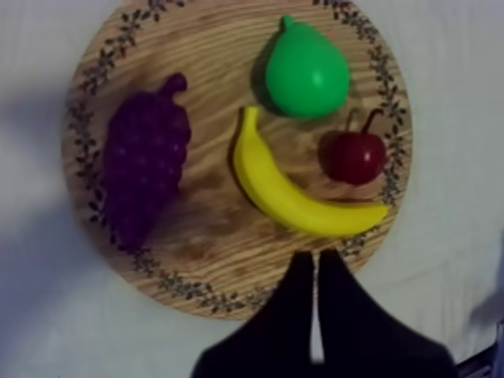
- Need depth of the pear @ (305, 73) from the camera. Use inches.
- 12 inches.
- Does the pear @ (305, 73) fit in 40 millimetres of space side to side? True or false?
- False.
